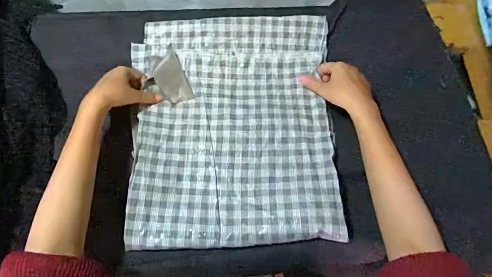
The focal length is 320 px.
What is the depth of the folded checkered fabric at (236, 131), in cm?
51.5
